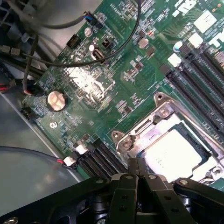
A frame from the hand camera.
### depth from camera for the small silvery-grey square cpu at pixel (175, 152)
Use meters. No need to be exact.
It's 0.16 meters away.

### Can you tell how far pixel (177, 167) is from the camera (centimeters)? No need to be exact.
Somewhere near 16 centimeters.

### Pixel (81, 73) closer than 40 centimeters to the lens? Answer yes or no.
Yes

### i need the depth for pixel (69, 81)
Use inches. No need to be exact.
Depth: 7 inches.

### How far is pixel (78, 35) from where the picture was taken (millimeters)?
The depth is 175 millimeters.

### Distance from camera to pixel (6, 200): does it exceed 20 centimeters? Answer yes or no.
No

